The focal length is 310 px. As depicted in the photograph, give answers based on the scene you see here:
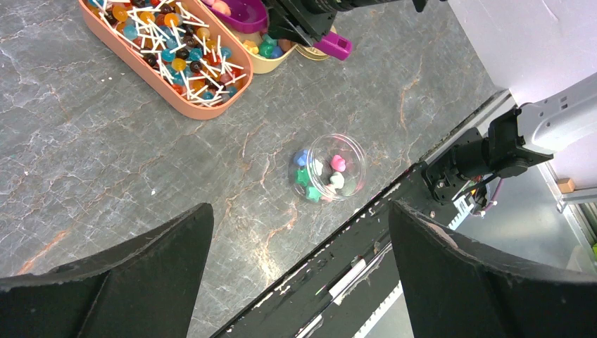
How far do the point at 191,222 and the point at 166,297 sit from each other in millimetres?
30

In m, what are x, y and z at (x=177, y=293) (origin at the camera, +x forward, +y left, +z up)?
(0.107, 0.044, -0.044)

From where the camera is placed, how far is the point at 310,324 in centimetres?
36.5

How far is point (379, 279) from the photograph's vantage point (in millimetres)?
425

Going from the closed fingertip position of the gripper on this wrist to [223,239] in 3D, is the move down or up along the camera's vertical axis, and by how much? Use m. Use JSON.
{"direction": "down", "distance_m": 0.059}

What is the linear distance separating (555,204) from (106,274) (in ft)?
2.945

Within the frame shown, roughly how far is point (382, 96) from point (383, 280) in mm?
294

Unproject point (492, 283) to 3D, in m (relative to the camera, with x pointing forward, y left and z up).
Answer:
(0.067, -0.042, -0.025)

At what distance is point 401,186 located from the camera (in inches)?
19.20

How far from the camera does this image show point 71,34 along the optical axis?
317mm

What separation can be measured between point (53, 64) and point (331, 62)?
0.348 metres

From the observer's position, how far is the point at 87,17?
30.0 centimetres

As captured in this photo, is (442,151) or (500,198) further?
(500,198)

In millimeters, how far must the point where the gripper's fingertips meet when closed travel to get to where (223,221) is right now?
221

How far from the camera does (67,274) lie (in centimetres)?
6.7

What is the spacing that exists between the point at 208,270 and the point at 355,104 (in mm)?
321

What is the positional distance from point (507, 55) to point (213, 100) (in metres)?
0.673

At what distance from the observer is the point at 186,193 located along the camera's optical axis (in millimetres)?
335

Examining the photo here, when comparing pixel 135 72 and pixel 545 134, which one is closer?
pixel 135 72

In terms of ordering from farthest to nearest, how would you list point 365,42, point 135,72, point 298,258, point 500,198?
point 500,198 → point 365,42 → point 298,258 → point 135,72

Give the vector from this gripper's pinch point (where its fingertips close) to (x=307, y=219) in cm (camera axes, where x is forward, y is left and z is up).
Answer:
(24.8, -0.7, -4.6)

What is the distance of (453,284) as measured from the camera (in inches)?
3.32

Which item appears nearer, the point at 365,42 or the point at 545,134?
the point at 545,134

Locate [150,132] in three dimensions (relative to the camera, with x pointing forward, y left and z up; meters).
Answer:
(0.332, 0.168, 0.042)

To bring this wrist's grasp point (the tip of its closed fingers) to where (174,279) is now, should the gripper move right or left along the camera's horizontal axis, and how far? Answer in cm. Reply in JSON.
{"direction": "left", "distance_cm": 4.2}

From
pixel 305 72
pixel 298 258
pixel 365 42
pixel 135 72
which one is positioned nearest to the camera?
pixel 135 72

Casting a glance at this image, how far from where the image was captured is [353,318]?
0.392 m
